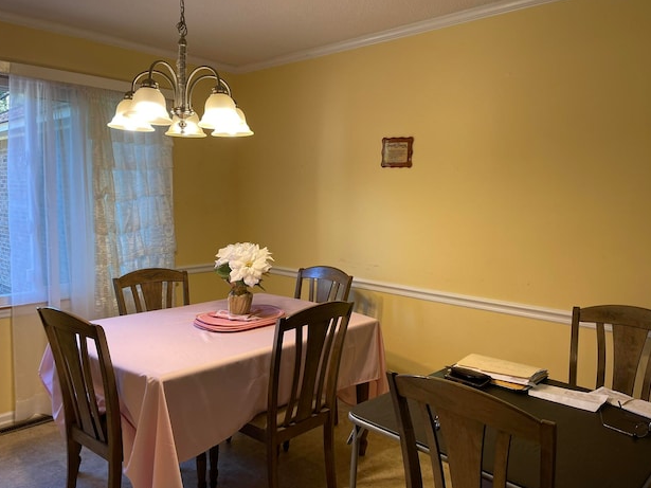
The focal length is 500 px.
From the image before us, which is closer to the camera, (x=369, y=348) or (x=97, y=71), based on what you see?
(x=369, y=348)

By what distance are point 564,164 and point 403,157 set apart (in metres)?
0.93

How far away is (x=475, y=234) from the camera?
280cm

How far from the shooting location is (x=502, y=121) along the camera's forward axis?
266 centimetres

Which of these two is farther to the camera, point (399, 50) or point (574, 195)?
point (399, 50)

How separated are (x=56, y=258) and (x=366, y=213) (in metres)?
1.94

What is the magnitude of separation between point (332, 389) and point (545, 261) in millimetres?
1254

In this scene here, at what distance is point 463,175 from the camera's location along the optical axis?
9.27 feet

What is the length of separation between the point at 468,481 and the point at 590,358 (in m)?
1.58

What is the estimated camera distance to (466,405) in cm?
112

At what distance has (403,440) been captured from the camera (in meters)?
1.32

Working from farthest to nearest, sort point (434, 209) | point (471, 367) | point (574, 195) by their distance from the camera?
point (434, 209), point (574, 195), point (471, 367)

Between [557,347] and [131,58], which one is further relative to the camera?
[131,58]

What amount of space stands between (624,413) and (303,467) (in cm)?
154

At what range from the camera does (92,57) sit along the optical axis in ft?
10.4

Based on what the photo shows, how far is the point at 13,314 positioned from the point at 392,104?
102 inches

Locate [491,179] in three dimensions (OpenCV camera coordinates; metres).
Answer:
(0.89, -0.35, 2.72)

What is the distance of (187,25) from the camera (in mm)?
2985

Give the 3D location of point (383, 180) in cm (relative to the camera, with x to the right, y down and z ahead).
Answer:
(37, -40, 319)

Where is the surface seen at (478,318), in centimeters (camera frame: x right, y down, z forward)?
(85, 41, 281)

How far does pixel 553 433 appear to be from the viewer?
1015mm

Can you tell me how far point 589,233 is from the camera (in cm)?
242

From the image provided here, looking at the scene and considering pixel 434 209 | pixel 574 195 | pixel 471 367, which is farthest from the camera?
pixel 434 209
